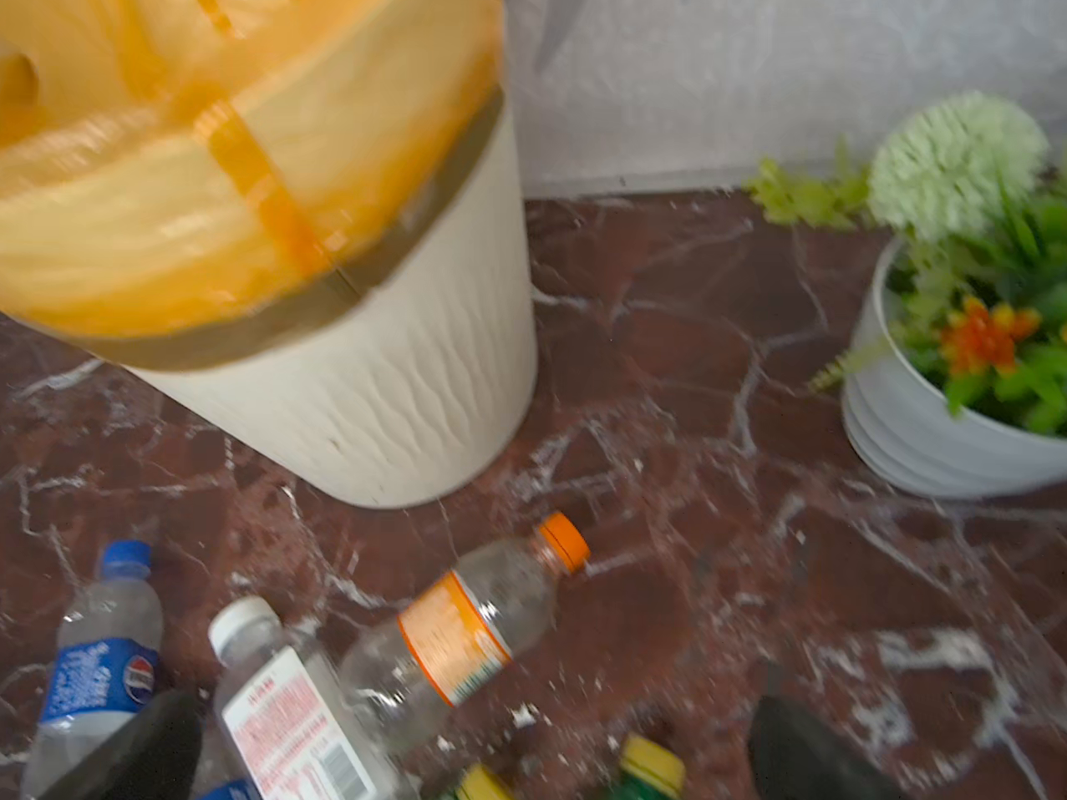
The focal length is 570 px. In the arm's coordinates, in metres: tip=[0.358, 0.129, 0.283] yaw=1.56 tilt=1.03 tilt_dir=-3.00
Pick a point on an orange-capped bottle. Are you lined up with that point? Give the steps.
Orange-capped bottle: at (457, 640)
Where the gripper would land if it went straight down: (577, 748)
Gap right in the image ≈ -0.055 m
Gap up in the image ≈ 0.048 m
Image right, in the arm's axes = (cos(yaw), sin(yaw)) = (cos(1.56), sin(1.56)) = (0.011, 1.000)
Image up, in the arm's axes = (-sin(yaw), cos(yaw)) = (-1.000, 0.011)
Move = gap right × image right + gap up × image up = -0.055 × (0.011, 1.000) + 0.048 × (-1.000, 0.011) = (-0.049, -0.054) m
Target = tip + move = (0.358, 0.129) + (-0.049, -0.054) = (0.309, 0.075) m
Distance to move = √((-0.049)² + (-0.054)²) = 0.073 m
Lined up (within 0.02 m)? 0.073 ≥ 0.02, so no
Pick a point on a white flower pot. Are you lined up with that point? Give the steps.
White flower pot: at (988, 447)
Where the gripper would land if it went straight down: (577, 748)
Gap right in the image ≈ 0.200 m
Gap up in the image ≈ 0.104 m
Image right, in the arm's axes = (cos(yaw), sin(yaw)) = (cos(1.56), sin(1.56)) = (0.011, 1.000)
Image up, in the arm's axes = (-sin(yaw), cos(yaw)) = (-1.000, 0.011)
Move = gap right × image right + gap up × image up = 0.200 × (0.011, 1.000) + 0.104 × (-1.000, 0.011) = (-0.102, 0.201) m
Target = tip + move = (0.358, 0.129) + (-0.102, 0.201) = (0.256, 0.330) m
Distance to move = √((-0.102)² + 0.201²) = 0.225 m
Lined up (within 0.02 m)? 0.225 ≥ 0.02, so no
